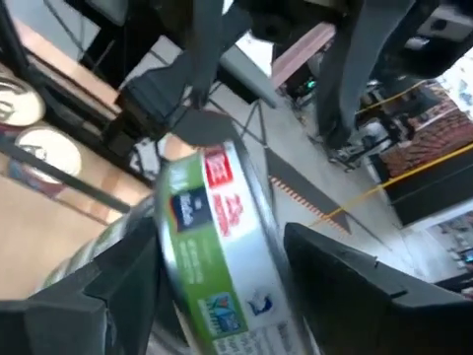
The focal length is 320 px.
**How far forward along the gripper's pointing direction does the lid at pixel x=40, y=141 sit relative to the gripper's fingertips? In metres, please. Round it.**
0.30 metres

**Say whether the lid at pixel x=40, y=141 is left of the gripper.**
Yep

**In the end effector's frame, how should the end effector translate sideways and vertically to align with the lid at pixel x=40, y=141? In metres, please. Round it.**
Left 0.21 metres; down 0.04 metres

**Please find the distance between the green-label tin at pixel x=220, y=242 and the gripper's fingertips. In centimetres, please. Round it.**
2 centimetres

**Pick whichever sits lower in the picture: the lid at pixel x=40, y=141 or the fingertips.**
The fingertips

